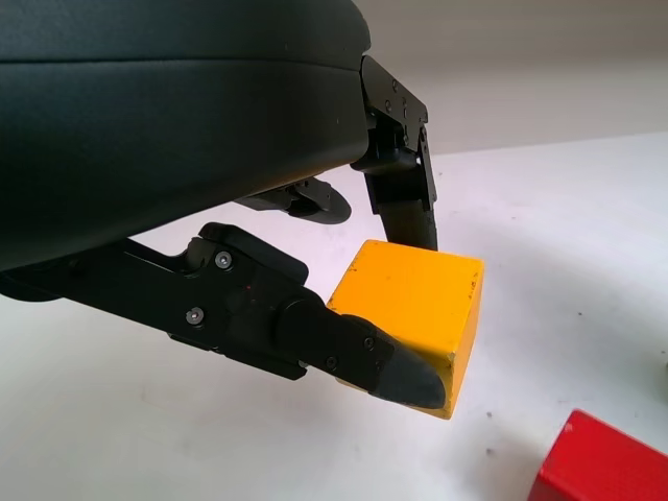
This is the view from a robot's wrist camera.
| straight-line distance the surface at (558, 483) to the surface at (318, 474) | 0.12 m. |
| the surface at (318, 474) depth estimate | 0.22 m. |
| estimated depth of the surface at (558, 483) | 0.15 m. |
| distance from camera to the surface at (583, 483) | 0.15 m. |
